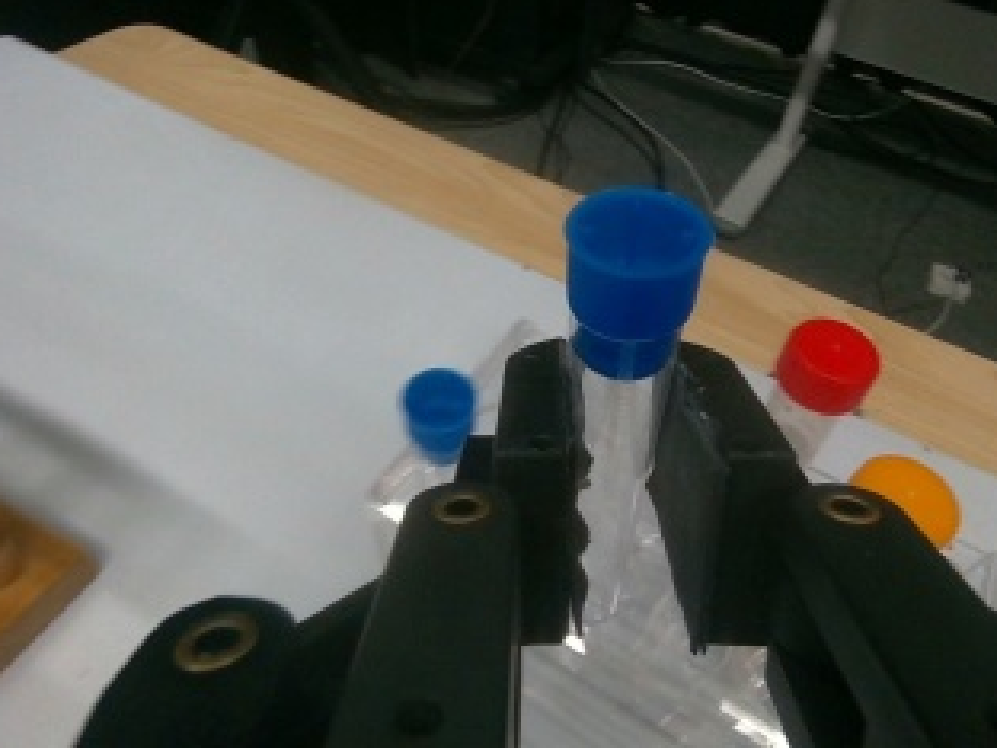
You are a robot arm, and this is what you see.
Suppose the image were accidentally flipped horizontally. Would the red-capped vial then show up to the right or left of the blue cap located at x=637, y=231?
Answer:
Left
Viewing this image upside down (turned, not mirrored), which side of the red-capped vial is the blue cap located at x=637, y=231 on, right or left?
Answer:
Right
